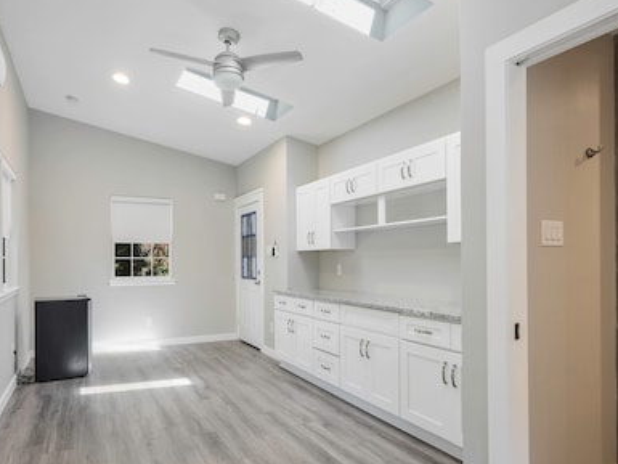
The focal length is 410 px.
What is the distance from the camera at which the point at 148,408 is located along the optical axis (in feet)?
10.7

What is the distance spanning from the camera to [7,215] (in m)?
3.79

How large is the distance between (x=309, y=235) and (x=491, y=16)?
3008mm

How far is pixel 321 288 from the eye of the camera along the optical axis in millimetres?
5145

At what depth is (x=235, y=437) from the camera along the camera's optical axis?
2.77 meters

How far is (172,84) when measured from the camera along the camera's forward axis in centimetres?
415

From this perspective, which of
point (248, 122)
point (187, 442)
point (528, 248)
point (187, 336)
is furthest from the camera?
point (187, 336)

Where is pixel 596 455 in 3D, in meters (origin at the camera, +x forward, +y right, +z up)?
(2.30, 1.52, -1.21)

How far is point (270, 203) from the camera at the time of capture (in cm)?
537

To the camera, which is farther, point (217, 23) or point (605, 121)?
point (217, 23)

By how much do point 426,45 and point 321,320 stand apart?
2419mm

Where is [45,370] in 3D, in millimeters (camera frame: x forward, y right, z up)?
(3931, -2768, -1448)

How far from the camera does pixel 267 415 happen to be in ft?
10.5

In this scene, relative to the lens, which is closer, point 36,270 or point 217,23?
point 217,23

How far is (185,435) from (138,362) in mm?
2345

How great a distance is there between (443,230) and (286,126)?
2.21 m

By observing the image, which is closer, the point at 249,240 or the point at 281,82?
the point at 281,82

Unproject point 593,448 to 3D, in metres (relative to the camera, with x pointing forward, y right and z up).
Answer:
(2.28, 1.49, -1.16)

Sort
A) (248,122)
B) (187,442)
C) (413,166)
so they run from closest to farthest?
1. (187,442)
2. (413,166)
3. (248,122)

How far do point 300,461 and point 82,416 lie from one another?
1.86 meters

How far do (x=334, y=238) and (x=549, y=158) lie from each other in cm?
241

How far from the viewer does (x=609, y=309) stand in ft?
7.82

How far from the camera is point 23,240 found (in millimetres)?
4518
